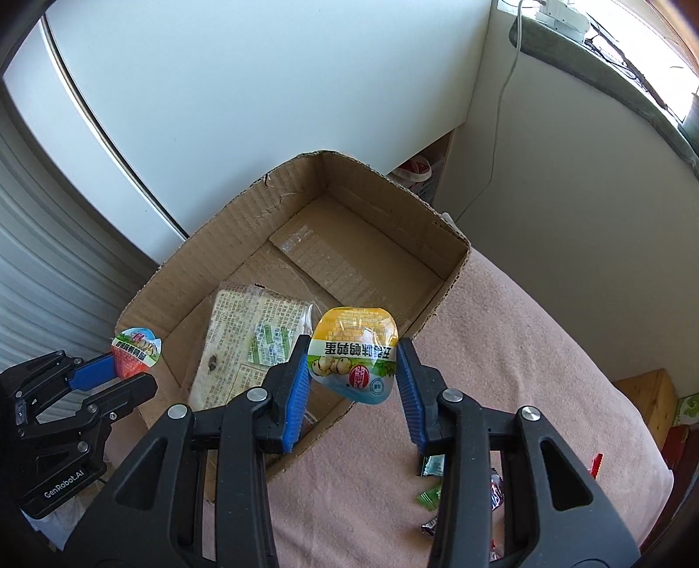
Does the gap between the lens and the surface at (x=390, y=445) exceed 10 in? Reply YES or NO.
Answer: NO
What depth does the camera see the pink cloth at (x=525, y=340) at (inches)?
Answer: 7.8 in
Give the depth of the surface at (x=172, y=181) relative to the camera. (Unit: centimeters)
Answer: 18.6 cm
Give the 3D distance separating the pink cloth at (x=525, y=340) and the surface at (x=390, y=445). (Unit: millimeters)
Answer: 146 mm
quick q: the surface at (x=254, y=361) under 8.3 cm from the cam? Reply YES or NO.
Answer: NO
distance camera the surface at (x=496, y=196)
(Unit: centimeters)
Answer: 58.1 cm
